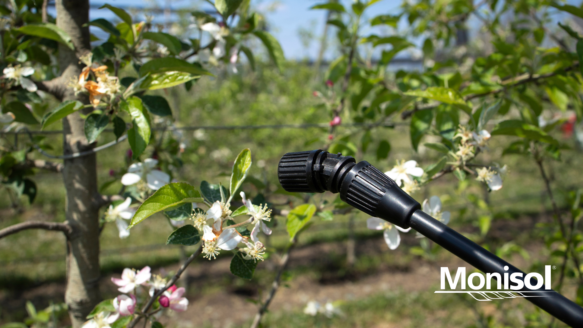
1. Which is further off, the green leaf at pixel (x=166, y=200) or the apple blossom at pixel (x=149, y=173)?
The apple blossom, I'd say.
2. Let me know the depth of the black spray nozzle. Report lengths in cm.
The depth is 26.6 centimeters.
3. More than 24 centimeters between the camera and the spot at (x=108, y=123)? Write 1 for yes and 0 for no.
1
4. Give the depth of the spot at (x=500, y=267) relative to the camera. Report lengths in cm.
The depth is 22.3 centimeters.
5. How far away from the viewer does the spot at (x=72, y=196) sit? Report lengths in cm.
The depth is 44.1 centimeters.
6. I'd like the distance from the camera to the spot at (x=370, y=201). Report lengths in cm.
I'd say 26.1 centimeters.
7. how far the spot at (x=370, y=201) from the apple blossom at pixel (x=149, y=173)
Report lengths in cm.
25.2 centimeters or so.
